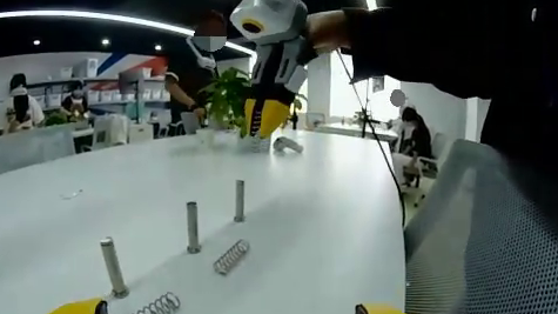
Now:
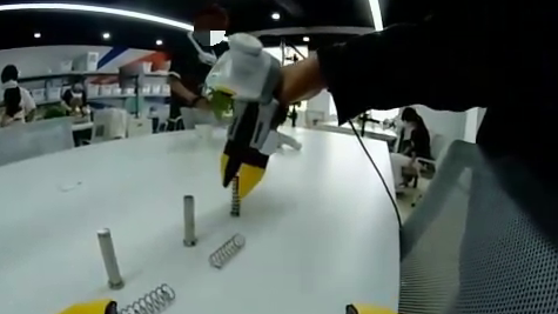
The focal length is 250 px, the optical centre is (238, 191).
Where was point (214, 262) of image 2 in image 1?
[219, 269]
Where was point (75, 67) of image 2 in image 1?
[75, 74]
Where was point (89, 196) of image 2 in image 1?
[92, 204]
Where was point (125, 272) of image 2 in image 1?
[129, 280]
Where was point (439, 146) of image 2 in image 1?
[441, 145]
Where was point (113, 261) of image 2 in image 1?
[116, 270]
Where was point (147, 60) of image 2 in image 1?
[146, 66]
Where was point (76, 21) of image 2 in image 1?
[75, 28]
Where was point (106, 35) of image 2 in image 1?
[105, 42]
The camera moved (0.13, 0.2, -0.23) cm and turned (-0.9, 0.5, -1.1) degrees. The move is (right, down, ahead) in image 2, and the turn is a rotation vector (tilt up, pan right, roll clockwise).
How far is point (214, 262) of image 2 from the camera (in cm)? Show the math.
In image 1: (219, 269)
Lens distortion: small
Corrected for the turn = (219, 269) rotated by (0.9, -0.5, 1.1) degrees = (215, 264)
Disparity in y = 264 − 262 = 2 px, too small to triangulate
Depth by eye ≈ 24.9 cm
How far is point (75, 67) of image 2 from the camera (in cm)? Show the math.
In image 1: (75, 74)
Lens distortion: too large to triangulate
Depth by eye ≈ 362.2 cm
